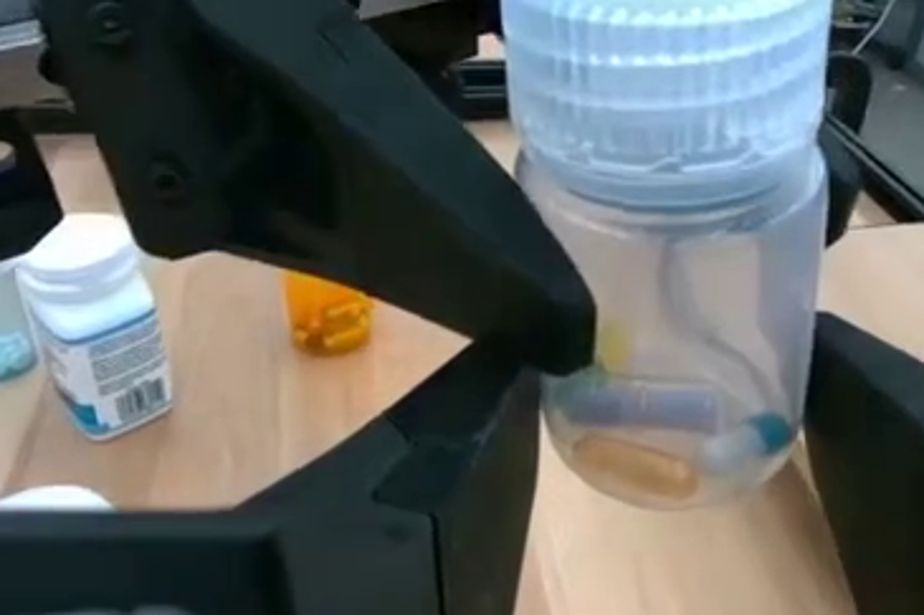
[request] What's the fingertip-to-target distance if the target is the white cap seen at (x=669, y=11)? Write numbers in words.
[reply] Five centimetres.
